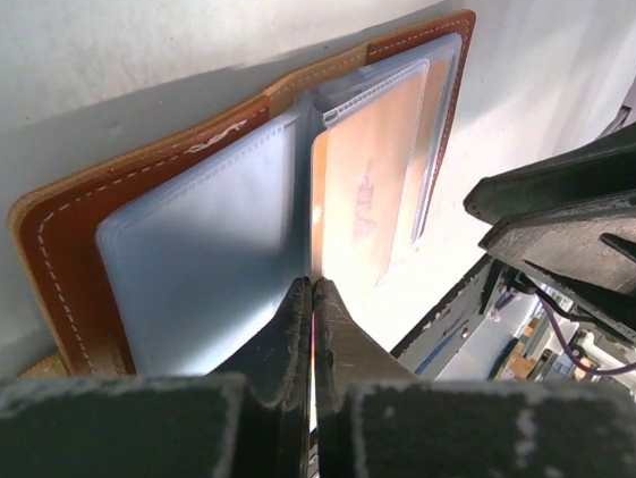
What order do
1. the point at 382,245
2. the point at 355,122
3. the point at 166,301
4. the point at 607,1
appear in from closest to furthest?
the point at 166,301, the point at 355,122, the point at 382,245, the point at 607,1

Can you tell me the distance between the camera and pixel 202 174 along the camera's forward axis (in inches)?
3.94

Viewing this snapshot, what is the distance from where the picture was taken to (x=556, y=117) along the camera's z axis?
0.362m

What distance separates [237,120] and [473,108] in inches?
6.06

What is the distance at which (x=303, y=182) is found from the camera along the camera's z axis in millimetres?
126

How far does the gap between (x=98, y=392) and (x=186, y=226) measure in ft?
0.232

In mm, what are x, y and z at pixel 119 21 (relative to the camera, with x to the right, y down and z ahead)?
(-34, -37, 82)

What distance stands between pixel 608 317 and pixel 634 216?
45mm

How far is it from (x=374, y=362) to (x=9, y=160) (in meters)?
0.070

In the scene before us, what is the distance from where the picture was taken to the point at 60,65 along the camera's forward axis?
0.079 meters

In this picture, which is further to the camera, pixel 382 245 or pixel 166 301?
pixel 382 245

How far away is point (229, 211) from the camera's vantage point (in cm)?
11.0

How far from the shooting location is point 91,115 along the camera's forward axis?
0.285 feet

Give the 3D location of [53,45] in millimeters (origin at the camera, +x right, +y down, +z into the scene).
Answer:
(-42, -31, 77)

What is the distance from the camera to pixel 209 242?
0.109 metres

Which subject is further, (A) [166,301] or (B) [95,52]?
(A) [166,301]

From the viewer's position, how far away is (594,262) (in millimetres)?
169

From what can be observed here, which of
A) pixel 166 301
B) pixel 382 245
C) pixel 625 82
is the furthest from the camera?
pixel 625 82

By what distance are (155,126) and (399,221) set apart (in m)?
0.109

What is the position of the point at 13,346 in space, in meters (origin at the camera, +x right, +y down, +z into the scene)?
(-0.061, 0.022, 0.097)

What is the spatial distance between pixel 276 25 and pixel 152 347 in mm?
78

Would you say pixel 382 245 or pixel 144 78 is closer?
pixel 144 78

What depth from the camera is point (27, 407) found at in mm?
32
